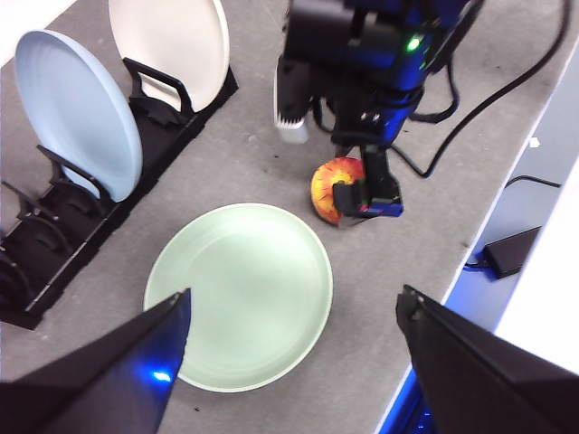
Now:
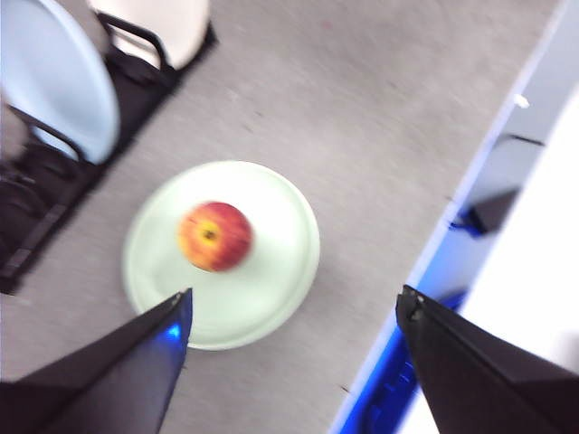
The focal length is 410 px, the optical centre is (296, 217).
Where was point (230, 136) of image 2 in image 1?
[248, 178]
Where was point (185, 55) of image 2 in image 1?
[206, 100]
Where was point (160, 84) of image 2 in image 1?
[182, 127]
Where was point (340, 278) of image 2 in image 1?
[355, 321]
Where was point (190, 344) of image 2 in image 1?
[204, 386]
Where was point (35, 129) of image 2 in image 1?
[62, 168]
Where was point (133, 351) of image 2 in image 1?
on the gripper
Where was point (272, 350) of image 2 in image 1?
[286, 394]
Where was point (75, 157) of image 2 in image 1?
[97, 195]
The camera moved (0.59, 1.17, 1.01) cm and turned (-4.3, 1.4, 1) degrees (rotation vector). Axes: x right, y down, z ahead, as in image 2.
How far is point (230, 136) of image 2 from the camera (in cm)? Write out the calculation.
Same point in image 1: (248, 178)
Lens distortion: small
Corrected for the turn = (248, 178) rotated by (4.3, -1.4, -1) degrees = (236, 147)
Parallax in y = 147 - 136 = 11 px
Pixels from centre = 147 - 217 = -70 px
Depth = (focal length * move down - pixels from centre * move ahead) / parallax = (410 * 1.17 - (-70) * 1.01) / 11 = (479.7 - (-70.7)) / 11 = 550.4 / 11 = 50.0 cm
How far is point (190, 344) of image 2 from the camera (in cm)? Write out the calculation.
Same point in image 1: (204, 386)
Lens distortion: small
Corrected for the turn = (204, 386) rotated by (4.3, -1.4, -1) degrees = (199, 353)
Parallax in x = 199 - 190 = 9 px, too small to triangulate
Estimated depth: about 39.6 cm
